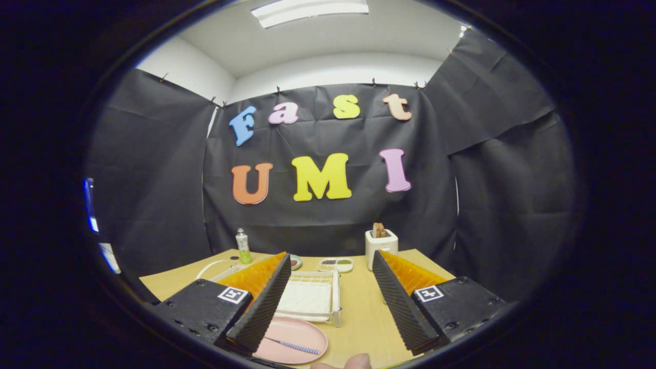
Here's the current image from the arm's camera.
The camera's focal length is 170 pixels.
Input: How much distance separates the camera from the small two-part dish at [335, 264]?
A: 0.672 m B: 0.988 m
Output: A
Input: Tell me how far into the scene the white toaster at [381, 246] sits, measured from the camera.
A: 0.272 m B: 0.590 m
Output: B
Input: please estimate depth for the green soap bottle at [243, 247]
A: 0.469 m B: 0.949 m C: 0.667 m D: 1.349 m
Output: C
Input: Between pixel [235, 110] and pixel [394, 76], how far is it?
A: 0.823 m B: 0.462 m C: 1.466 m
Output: C
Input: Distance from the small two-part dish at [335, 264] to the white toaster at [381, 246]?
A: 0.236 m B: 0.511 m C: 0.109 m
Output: A
